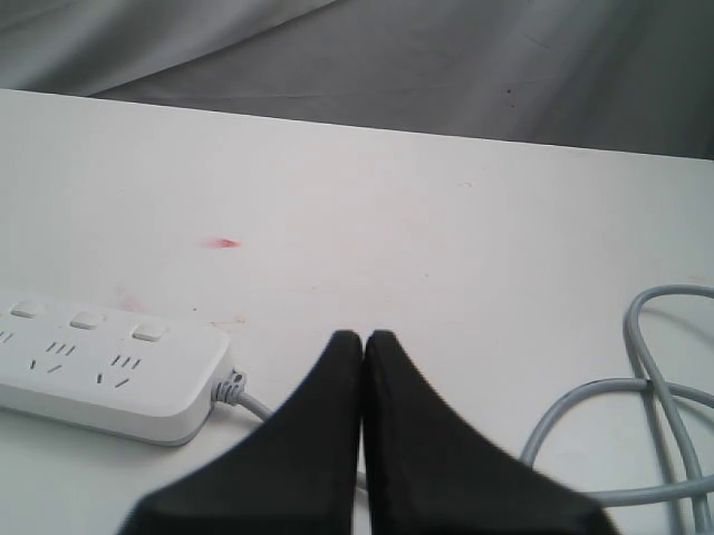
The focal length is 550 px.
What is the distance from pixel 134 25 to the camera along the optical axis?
1190mm

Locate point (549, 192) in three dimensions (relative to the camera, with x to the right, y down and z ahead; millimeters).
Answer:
(199, -56, 565)

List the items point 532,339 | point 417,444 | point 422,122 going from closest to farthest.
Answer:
point 417,444
point 532,339
point 422,122

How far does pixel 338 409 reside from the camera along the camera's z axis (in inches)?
3.24

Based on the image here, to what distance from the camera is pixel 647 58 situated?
108.1 centimetres

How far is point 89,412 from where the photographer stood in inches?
11.88

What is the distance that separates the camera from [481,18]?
108.0cm

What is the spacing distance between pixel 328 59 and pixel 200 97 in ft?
1.04

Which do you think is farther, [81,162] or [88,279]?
[81,162]

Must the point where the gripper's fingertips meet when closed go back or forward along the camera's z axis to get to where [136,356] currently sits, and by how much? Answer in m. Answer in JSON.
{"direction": "forward", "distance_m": 0.199}

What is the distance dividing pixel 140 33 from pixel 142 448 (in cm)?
111.5

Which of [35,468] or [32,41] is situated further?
[32,41]

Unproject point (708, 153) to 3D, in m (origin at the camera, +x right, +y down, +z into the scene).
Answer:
(0.744, -0.198, 1.167)

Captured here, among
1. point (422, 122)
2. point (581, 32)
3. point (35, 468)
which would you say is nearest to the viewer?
point (35, 468)

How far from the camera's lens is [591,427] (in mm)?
329

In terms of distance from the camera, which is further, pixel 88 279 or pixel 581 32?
pixel 581 32

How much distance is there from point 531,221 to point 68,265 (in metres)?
0.40

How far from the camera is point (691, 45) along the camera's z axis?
1057mm

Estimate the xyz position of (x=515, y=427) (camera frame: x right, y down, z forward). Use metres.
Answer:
(0.095, 0.107, 0.327)

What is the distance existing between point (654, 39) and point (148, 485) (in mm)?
1152

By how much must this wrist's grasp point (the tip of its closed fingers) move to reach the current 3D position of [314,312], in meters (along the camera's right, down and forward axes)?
(-0.031, 0.014, 0.283)

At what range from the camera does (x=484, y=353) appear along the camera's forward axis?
375mm

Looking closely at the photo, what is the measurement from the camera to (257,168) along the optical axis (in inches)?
23.08

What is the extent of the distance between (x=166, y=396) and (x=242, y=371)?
0.07m

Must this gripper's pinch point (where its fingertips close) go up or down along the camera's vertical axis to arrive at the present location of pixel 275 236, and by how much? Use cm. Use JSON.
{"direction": "up", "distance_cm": 4.3}

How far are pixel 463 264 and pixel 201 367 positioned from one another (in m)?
0.24

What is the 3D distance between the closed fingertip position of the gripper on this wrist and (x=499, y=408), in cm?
24.4
